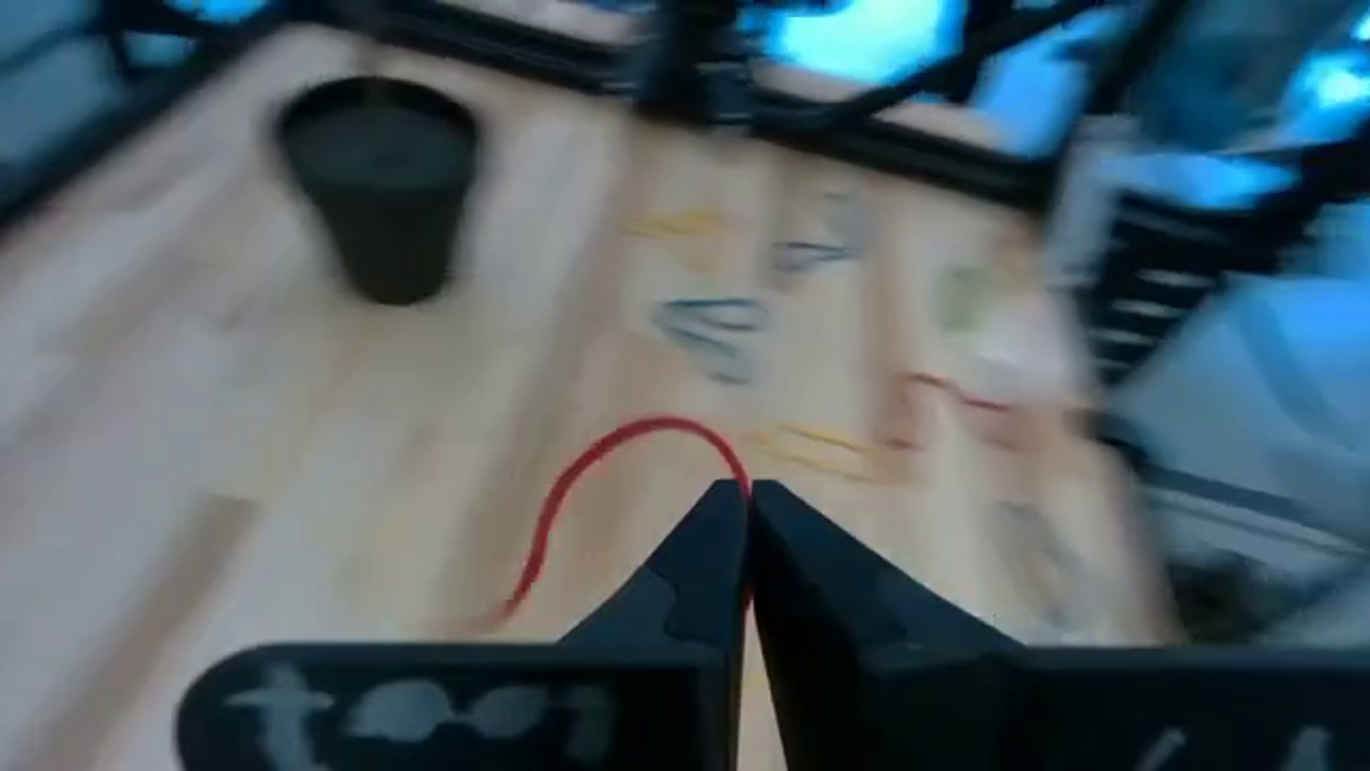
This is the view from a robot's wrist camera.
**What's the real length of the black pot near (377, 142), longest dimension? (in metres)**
Around 0.130 m, longest side.

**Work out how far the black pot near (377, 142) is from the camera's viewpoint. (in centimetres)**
I'd say 40.4 cm.

